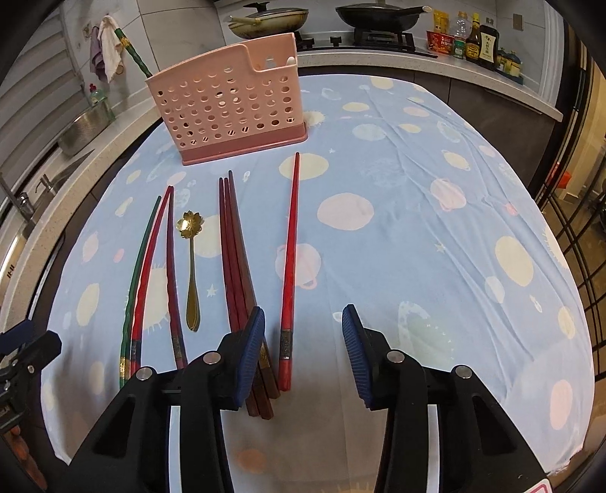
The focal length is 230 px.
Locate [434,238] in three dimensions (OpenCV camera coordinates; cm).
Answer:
(10.8, -1.3, 17.4)

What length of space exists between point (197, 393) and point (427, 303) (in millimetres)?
148

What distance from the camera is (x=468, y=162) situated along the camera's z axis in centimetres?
22.9

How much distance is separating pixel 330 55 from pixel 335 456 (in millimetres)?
762

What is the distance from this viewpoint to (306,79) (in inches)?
15.83

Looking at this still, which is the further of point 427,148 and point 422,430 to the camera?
point 427,148

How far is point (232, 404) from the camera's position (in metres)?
0.064

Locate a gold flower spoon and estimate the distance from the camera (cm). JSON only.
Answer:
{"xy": [192, 265], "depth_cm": 18.9}

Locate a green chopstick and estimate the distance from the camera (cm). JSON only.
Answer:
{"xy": [136, 273], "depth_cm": 19.2}

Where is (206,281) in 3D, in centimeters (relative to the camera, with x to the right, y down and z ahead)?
(-7.9, 2.2, 17.8)

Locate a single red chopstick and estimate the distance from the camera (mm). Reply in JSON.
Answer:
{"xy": [289, 265], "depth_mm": 177}

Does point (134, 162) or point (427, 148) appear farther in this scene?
point (134, 162)

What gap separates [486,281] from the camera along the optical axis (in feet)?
0.478

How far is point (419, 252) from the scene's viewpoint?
169 millimetres

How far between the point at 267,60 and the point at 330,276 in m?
0.280

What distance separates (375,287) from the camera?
15.8 centimetres

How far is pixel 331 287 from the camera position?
0.163m

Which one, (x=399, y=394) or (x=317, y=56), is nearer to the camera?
(x=399, y=394)

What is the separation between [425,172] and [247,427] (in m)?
0.279

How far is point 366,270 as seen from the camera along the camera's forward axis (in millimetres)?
167

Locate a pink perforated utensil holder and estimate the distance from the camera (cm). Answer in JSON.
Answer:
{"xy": [231, 102], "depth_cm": 22.2}
